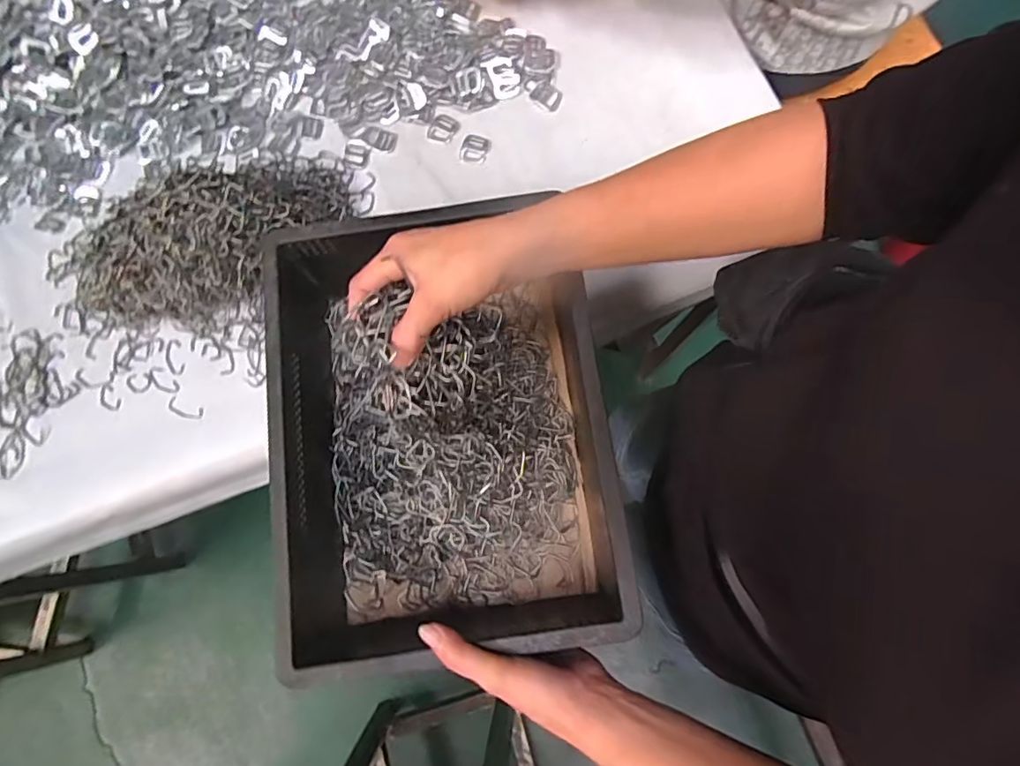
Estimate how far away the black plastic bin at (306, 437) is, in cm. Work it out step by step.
Endpoints: (427, 210), (427, 670)
Real size ≈ 37.9 cm
Size in the image = 670 − 210 = 460 px
Focal length ≈ 550 px
Distance = focal length × real size ÷ size in the image = 550 × 37.9 ÷ 460 = 45.3 cm
